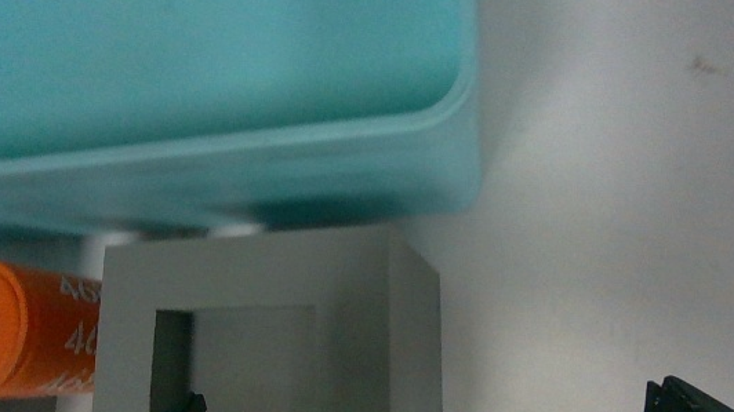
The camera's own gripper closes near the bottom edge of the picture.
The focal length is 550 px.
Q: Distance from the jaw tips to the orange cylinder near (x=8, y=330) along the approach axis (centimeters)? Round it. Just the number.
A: 7
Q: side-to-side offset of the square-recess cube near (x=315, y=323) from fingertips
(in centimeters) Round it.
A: 2 left
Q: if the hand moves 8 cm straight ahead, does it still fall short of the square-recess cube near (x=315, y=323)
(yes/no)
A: No.
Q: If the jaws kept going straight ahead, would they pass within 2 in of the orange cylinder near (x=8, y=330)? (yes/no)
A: No.
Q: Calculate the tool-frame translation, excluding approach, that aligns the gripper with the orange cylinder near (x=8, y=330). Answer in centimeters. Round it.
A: 12 left; 3 down
